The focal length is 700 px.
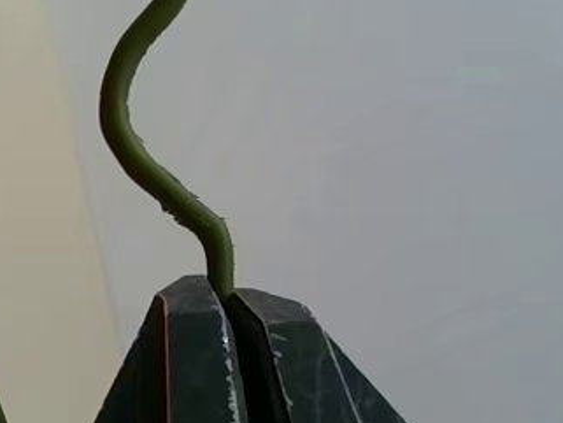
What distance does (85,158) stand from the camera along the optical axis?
1.951 feet

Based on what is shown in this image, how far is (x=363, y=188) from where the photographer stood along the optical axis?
23.40 inches

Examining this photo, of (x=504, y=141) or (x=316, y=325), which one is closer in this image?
(x=316, y=325)

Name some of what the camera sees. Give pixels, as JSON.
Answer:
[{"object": "kinked wire", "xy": [146, 35]}]

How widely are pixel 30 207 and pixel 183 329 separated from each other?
447 mm

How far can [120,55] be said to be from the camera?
0.10 meters

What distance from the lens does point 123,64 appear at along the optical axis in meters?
0.10

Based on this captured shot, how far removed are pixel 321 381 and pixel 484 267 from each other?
0.53m

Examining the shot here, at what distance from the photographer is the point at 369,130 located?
0.60 meters

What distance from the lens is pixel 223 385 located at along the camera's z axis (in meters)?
0.07

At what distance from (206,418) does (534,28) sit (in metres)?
0.59

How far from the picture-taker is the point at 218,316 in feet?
0.25

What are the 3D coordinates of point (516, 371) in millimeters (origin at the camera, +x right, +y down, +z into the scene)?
(182, 126, 567)

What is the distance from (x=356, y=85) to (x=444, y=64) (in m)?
0.07

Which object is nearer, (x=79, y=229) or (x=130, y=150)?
(x=130, y=150)

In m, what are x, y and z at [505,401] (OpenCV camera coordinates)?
(0.174, 0.150, 0.564)

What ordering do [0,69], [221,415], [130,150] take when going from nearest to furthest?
[221,415], [130,150], [0,69]

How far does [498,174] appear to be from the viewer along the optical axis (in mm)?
585
